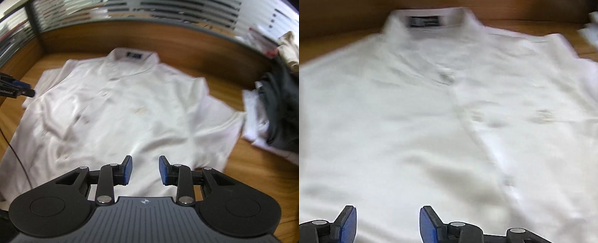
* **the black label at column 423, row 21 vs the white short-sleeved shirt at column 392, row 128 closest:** white short-sleeved shirt
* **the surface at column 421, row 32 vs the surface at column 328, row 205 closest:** surface at column 328, row 205
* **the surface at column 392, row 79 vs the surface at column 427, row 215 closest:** surface at column 427, row 215
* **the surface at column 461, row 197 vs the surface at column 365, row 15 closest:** surface at column 461, row 197
